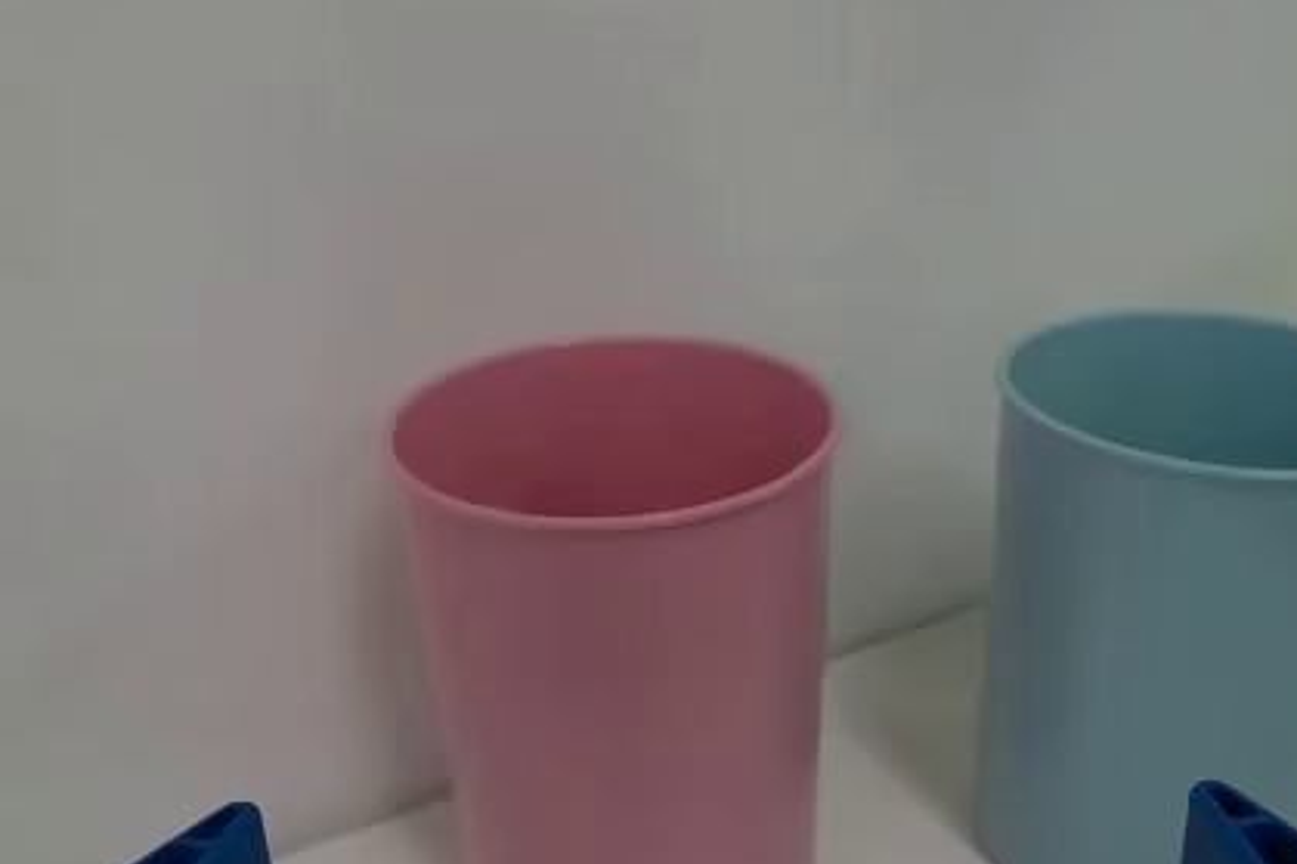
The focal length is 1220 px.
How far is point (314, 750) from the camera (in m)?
0.554
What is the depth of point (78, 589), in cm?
47.6
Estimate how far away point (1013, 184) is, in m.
0.612
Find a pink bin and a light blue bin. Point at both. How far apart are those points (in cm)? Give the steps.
Pink bin: at (626, 608), depth ~ 39.3 cm
Light blue bin: at (1174, 552), depth ~ 41.3 cm
Gap across the image ~ 18.5 cm
Depth gap = 41.3 - 39.3 = 2.0 cm
Total distance = sqrt(gap across the image**2 + depth gap**2) = sqrt(18.5**2 + 2.0**2) = 18.6 cm
